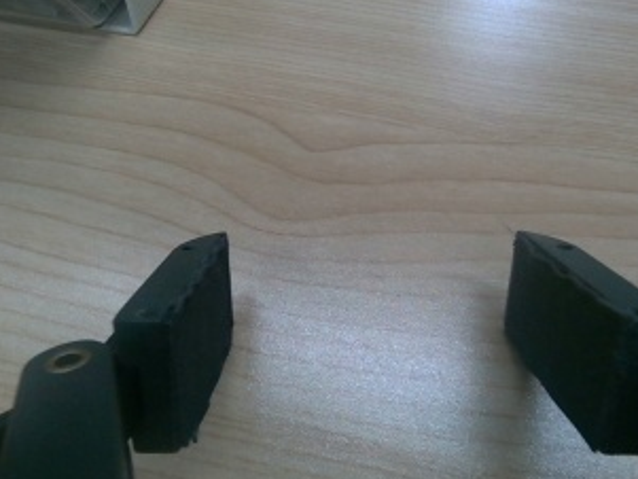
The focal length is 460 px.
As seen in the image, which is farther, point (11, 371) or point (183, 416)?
point (11, 371)

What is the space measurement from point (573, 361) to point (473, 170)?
70mm

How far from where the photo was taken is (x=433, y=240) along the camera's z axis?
0.12 m

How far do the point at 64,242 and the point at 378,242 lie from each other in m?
0.08

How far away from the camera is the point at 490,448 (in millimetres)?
96

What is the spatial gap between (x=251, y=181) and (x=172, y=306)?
0.230 feet

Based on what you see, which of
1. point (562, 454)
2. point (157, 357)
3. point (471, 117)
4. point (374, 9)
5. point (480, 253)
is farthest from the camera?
point (374, 9)

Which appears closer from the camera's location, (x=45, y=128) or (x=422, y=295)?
(x=422, y=295)

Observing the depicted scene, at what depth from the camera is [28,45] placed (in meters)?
0.16

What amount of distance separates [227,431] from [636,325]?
3.14 inches

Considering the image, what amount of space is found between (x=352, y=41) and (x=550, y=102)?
68 mm

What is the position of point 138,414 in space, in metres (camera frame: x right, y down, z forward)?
(-0.025, 0.024, 0.065)

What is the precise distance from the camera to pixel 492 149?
0.439 ft

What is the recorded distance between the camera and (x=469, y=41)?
157 mm

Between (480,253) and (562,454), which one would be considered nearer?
(562,454)

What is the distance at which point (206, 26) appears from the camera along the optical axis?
0.544ft

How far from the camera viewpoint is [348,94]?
14.7cm

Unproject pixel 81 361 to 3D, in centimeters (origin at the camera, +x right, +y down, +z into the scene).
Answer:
(-3.2, 1.6, 6.2)

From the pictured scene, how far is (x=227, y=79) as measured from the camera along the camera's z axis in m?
0.15

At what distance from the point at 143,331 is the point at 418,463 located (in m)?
0.07

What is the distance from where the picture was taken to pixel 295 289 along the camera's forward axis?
0.12 metres

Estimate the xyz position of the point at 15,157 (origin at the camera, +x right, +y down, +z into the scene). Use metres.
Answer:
(-0.091, -0.024, 0.139)

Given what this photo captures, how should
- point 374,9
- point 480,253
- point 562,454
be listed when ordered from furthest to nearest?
1. point 374,9
2. point 480,253
3. point 562,454
